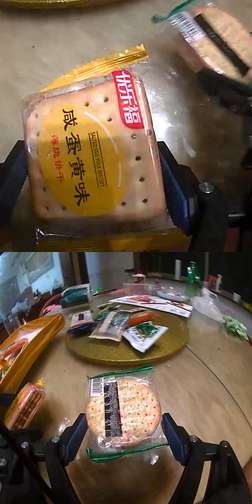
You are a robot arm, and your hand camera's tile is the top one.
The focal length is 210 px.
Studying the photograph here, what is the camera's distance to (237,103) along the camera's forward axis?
11.1 cm

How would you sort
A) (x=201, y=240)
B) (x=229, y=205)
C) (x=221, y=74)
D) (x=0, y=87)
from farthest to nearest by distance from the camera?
1. (x=0, y=87)
2. (x=221, y=74)
3. (x=229, y=205)
4. (x=201, y=240)

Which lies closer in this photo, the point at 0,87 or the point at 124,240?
the point at 124,240

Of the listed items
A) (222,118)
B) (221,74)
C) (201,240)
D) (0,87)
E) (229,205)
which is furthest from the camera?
(222,118)

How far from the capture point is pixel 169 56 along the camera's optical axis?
0.602 feet

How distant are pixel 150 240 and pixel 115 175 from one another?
1.56 inches

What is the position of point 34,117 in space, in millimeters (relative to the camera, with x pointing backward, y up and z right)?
(-98, 3, -45)

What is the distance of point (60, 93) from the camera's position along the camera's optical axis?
0.319 ft

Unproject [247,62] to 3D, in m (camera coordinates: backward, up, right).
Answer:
(-0.133, 0.042, 0.092)

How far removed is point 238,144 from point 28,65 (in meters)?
0.201

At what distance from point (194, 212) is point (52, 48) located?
16.6cm

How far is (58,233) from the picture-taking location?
0.091m

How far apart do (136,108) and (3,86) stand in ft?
0.413

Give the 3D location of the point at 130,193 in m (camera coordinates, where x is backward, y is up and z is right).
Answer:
(-0.089, -0.030, 0.003)

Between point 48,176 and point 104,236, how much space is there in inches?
1.55

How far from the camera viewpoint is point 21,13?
171mm

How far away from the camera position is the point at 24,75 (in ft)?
0.523

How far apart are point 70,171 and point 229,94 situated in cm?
9.8

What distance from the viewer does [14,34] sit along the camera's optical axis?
0.543 ft

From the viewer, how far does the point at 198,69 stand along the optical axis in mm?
141

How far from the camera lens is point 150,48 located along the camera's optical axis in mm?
182

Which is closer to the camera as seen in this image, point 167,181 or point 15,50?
point 167,181
